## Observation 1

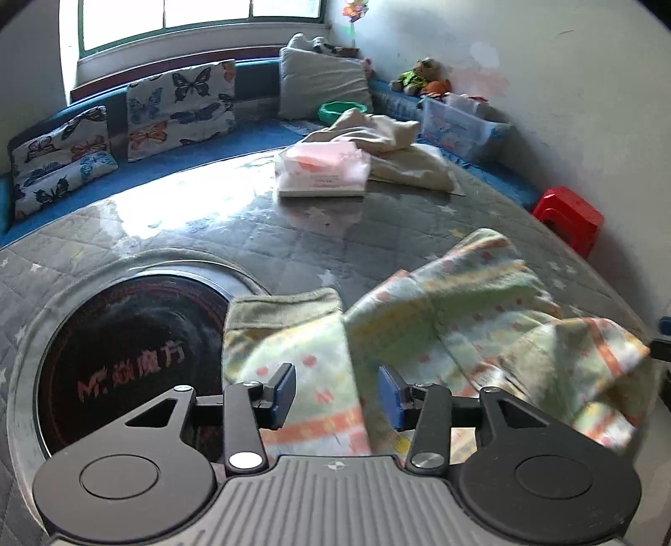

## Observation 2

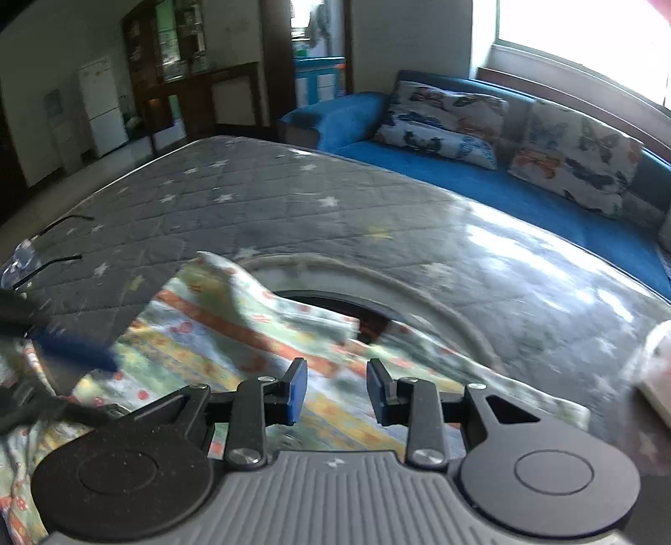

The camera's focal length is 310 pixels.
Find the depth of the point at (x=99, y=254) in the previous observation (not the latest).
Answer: 30.3 cm
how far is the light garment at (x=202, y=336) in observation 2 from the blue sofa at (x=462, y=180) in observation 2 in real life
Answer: 119.7 cm
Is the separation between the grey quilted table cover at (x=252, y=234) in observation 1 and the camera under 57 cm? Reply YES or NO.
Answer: YES
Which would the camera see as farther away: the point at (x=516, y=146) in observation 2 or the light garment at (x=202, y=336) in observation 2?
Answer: the point at (x=516, y=146) in observation 2
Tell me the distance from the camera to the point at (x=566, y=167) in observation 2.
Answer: 106.2 cm
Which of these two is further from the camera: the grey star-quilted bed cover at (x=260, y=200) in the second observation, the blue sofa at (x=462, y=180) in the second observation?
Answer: the blue sofa
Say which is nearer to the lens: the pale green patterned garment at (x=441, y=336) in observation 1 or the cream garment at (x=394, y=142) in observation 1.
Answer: the pale green patterned garment
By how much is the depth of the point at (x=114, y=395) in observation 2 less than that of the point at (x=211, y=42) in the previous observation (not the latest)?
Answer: 141.9 cm
